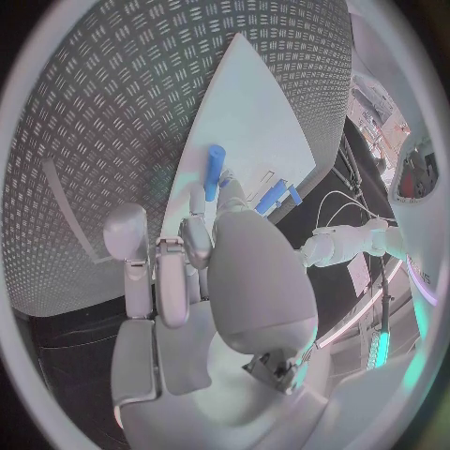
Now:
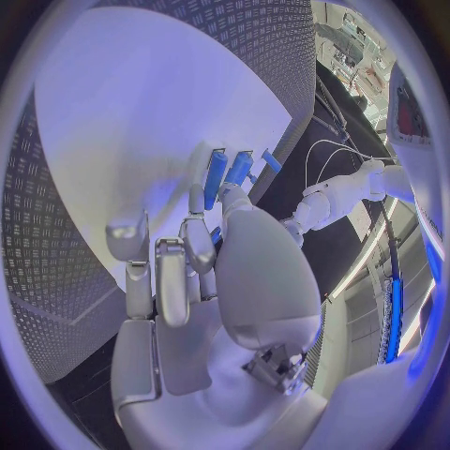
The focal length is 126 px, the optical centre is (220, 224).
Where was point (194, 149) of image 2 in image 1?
[256, 165]
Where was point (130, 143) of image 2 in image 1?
[234, 143]
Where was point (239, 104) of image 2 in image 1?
[287, 147]
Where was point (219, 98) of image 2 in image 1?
[279, 140]
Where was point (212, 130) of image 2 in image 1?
[269, 158]
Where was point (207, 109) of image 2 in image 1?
[272, 144]
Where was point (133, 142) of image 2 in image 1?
[235, 143]
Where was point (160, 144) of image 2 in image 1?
[245, 153]
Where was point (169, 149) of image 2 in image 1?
[246, 158]
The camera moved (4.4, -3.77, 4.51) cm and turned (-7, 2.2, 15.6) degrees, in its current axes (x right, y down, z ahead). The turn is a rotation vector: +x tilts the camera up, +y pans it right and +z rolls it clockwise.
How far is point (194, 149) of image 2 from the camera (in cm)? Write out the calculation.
In image 1: (256, 165)
Lens distortion: too large to triangulate
Estimated depth ≈ 10.5 cm
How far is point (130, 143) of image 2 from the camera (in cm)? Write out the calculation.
In image 1: (234, 143)
Lens distortion: too large to triangulate
Estimated depth ≈ 5.9 cm
